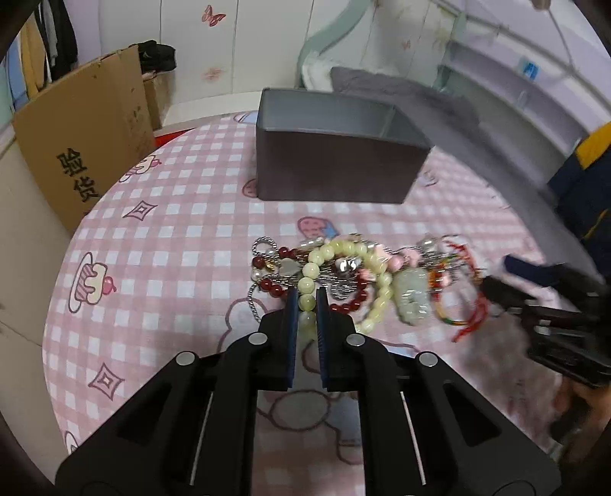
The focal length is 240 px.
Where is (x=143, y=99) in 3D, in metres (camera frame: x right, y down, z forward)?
(-0.609, -0.502, 0.610)

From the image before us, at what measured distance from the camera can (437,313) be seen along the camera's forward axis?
0.148 metres

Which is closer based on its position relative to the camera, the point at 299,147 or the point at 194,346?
the point at 194,346

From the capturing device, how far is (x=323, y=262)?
144mm

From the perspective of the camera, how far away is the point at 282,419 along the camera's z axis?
9.8 cm

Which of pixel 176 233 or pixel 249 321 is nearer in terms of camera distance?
pixel 249 321

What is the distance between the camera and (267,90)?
194 millimetres

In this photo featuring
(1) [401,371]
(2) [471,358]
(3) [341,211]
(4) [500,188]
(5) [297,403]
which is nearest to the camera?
(1) [401,371]

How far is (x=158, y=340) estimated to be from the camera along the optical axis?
4.42 inches

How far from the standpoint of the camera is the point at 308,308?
0.418 ft

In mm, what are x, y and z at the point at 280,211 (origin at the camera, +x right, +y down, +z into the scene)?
(-21, -19, 188)

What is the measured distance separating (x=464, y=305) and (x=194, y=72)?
139.1 cm

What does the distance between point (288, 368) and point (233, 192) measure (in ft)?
0.521

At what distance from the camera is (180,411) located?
0.042 metres

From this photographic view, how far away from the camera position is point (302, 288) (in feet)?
0.425

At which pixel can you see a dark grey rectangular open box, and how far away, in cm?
(336, 153), 16.2 cm

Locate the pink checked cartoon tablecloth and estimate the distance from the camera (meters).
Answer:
(172,214), 0.171 meters

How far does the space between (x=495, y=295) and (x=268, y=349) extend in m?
0.157

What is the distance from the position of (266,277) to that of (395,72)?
1.677 meters
